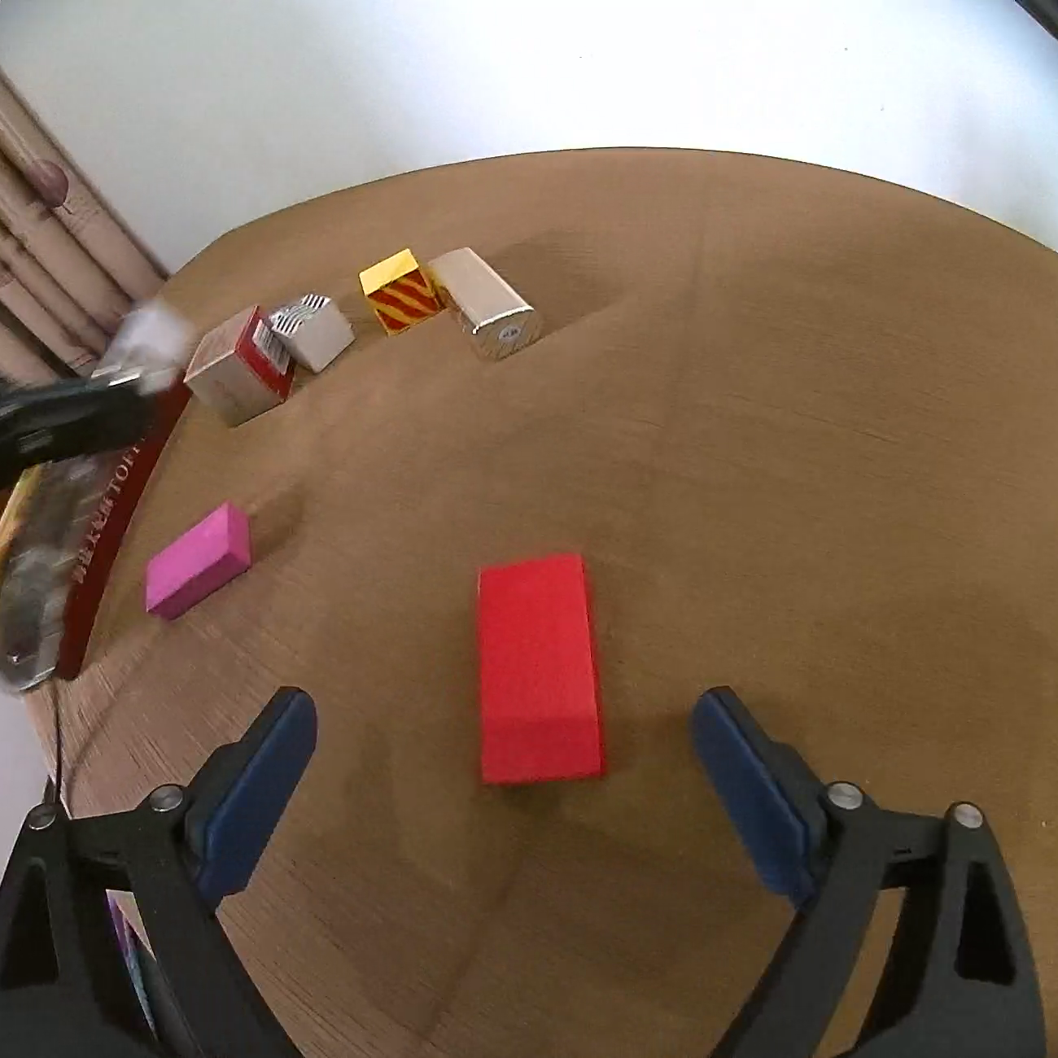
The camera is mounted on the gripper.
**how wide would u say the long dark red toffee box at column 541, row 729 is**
About 3.1 centimeters.

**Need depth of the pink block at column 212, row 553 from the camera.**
About 19.2 centimeters.

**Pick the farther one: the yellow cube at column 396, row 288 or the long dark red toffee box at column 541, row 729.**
The yellow cube.

